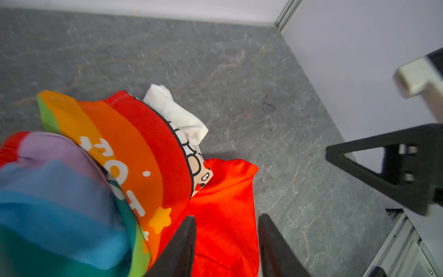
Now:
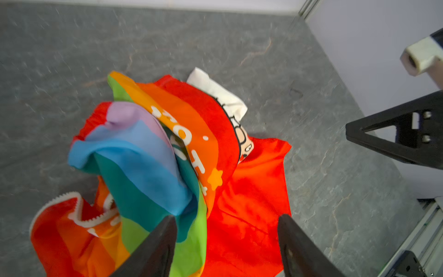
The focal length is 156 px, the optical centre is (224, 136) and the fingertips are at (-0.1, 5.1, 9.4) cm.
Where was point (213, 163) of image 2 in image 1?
[156, 202]
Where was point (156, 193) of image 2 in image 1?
[76, 249]
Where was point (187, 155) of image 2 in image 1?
[124, 195]
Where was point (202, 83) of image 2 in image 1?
[158, 102]
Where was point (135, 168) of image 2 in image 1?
[40, 226]
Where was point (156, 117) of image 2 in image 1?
[85, 151]
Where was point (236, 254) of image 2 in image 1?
out of view
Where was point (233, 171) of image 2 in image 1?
[186, 205]
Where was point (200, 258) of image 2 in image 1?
out of view
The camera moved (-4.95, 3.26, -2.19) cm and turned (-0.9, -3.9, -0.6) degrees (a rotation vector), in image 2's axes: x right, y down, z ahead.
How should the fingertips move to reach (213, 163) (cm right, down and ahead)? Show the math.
In image 1: (156, 202)
Lens distortion: small
Corrected for the turn = (156, 202) rotated by (0.9, 3.9, 0.6) degrees = (168, 197)
Shift in x = 168 - 213 = -45 px
Pixels from centre = 168 - 224 = -56 px
Depth = (focal length * move right - pixels from centre * move ahead) / shift = (156 * (-4.95) - (-56) * (-2.19)) / (-45) = (-772.2 - 122.64) / (-45) = -894.84 / (-45) = 19.9 cm
Right of the camera ≈ -1.4 cm
Down from the camera ≈ 3.2 cm
From the fingertips = (right, down, depth) - fingertips = (-1.4, 3.2, 19.9) - (-0.1, 5.1, 9.4) = (-1.3, -1.9, 10.5) cm
Between the fingers? no
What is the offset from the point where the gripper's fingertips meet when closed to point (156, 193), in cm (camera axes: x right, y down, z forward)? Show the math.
In image 1: (76, 249)
Lens distortion: small
Corrected for the turn = (76, 249) rotated by (0.9, 3.9, 0.6) degrees = (95, 237)
Shift in x = 95 - 156 = -61 px
Pixels from centre = 95 - 224 = -129 px
Depth = (focal length * move right - pixels from centre * move ahead) / shift = (156 * (-4.95) - (-129) * (-2.19)) / (-61) = (-772.2 - 282.51) / (-61) = -1054.71 / (-61) = 17.3 cm
Right of the camera ≈ -7.6 cm
Down from the camera ≈ 5.9 cm
From the fingertips = (right, down, depth) - fingertips = (-7.6, 5.9, 17.3) - (-0.1, 5.1, 9.4) = (-7.5, 0.8, 7.9) cm
Between the fingers? no
